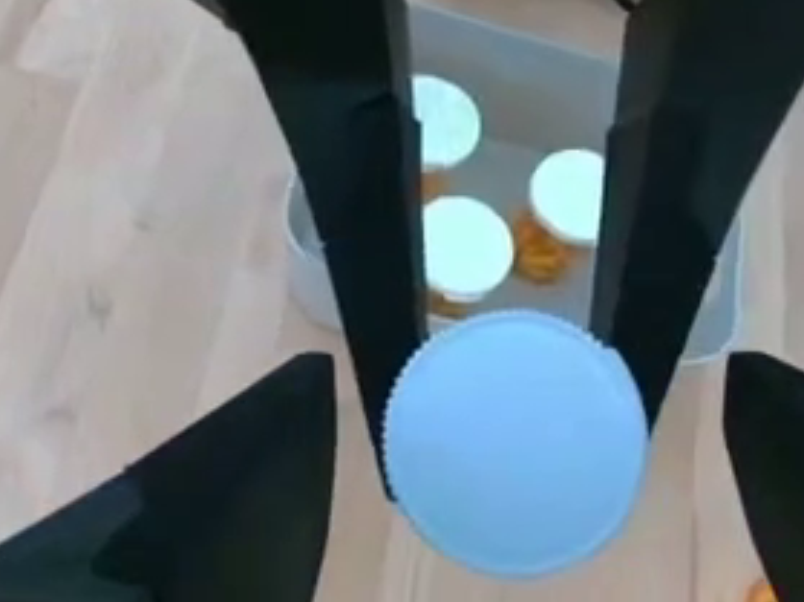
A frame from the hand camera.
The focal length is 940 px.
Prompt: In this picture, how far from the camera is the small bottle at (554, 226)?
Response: It's roughly 40.6 cm from the lens.

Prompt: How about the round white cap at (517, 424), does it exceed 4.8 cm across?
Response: No.

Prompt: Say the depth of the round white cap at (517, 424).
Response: That's 9.5 cm.

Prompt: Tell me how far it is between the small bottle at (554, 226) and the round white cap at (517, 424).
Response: It comes to 31.4 cm.

